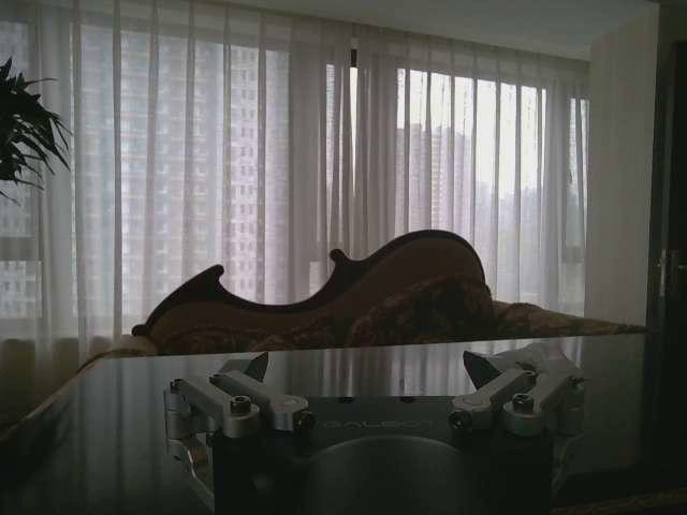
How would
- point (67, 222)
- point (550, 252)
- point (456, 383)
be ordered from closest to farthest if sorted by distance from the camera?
point (456, 383) < point (67, 222) < point (550, 252)

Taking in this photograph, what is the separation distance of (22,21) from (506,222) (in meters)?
3.047

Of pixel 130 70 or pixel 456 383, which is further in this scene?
pixel 130 70

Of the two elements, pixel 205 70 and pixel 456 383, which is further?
pixel 205 70

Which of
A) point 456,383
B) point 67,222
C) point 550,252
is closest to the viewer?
point 456,383

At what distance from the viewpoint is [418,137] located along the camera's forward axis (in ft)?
9.110

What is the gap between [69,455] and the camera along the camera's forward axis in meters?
0.364

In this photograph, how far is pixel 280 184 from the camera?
8.276 feet

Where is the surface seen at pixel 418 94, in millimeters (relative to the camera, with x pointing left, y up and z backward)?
(-485, 1094, -2770)

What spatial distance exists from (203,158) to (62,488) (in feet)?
7.528

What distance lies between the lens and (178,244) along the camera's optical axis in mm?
2375

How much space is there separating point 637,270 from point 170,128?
104.13 inches

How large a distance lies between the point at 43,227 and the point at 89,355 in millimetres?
720

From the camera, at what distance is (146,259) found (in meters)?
2.332

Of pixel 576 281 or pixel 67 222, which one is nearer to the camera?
pixel 67 222

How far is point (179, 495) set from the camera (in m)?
0.299

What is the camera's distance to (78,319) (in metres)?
2.256

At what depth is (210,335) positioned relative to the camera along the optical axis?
1.648 m

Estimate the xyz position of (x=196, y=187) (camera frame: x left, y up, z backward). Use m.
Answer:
(0.833, 0.421, -2.392)

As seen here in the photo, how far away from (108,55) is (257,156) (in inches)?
36.37

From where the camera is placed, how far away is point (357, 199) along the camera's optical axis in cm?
266.6

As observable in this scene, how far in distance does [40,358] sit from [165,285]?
742 mm

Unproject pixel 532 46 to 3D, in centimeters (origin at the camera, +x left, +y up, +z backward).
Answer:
(-118.6, 135.1, -263.7)
